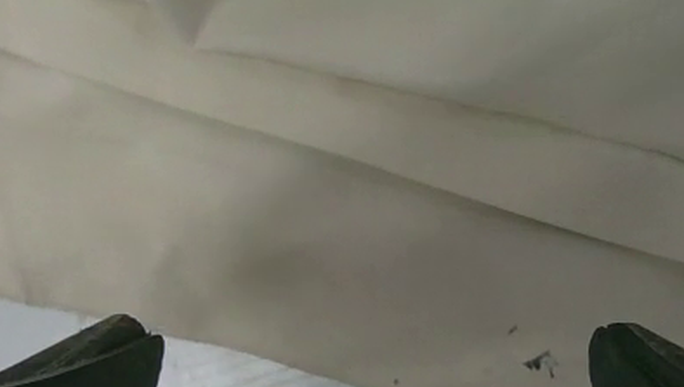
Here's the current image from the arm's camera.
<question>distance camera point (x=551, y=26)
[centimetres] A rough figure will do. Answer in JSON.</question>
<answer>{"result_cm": 14}</answer>
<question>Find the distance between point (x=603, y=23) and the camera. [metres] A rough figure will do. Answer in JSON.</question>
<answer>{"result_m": 0.14}</answer>
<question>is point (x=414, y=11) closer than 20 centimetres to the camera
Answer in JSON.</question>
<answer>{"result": true}</answer>
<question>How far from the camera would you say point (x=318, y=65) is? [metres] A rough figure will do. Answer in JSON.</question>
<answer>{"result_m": 0.17}</answer>
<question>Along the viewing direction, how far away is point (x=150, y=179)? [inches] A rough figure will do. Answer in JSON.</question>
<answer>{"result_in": 7}</answer>
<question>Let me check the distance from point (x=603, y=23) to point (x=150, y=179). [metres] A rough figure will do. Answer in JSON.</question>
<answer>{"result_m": 0.11}</answer>
